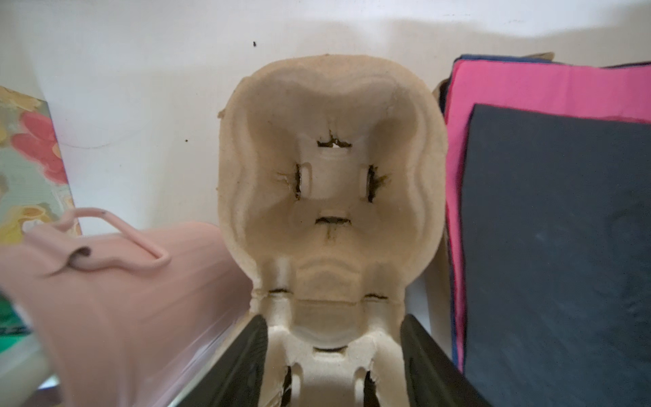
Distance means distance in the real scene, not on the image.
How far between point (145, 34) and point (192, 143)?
0.094m

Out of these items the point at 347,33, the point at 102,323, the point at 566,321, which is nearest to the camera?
the point at 102,323

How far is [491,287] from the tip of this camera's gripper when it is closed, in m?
0.074

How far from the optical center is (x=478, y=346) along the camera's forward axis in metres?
0.100

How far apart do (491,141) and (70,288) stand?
0.556 feet

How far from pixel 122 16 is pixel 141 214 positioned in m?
0.152

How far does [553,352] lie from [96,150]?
1.029 ft

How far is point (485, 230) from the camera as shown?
107mm

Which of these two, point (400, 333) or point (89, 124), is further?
point (89, 124)

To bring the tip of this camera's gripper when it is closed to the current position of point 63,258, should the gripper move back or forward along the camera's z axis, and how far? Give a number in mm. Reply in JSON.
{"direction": "back", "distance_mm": 23}

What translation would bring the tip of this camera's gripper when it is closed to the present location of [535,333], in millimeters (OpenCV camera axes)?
(89, 5, 5)

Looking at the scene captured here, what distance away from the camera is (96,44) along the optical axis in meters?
0.186

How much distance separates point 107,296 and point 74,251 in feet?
0.057

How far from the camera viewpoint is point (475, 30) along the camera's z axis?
16.7cm

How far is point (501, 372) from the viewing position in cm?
9.8

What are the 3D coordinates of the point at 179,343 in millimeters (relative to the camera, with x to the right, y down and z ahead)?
(-63, 56, 93)

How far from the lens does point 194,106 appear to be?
179mm

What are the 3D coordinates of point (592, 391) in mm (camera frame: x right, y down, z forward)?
(108, 77, 95)

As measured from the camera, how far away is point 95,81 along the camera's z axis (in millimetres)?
185

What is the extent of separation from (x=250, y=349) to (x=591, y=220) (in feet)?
0.502

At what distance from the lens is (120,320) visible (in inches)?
2.93

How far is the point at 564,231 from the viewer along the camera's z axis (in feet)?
0.342

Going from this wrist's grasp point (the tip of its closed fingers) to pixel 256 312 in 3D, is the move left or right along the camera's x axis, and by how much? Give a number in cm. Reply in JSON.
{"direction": "left", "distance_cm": 3.0}

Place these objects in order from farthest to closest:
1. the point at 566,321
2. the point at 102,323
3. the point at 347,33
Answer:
the point at 347,33, the point at 566,321, the point at 102,323

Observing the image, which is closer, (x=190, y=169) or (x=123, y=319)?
(x=123, y=319)

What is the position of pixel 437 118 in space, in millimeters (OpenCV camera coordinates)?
(41, -29, 90)
